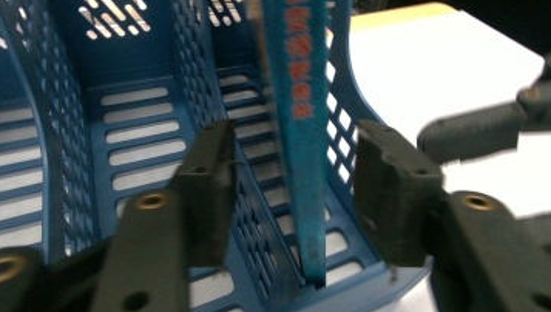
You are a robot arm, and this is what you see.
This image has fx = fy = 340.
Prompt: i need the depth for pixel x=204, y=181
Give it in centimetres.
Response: It's 7.8 centimetres away.

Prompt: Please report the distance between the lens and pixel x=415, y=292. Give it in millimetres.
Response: That's 217 millimetres.

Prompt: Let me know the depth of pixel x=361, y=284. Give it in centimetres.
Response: Its depth is about 12.9 centimetres.

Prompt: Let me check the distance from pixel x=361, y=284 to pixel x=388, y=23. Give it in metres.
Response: Somewhere around 0.436 metres.

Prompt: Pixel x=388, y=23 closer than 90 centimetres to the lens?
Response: Yes.

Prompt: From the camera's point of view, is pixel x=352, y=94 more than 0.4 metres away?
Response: No.

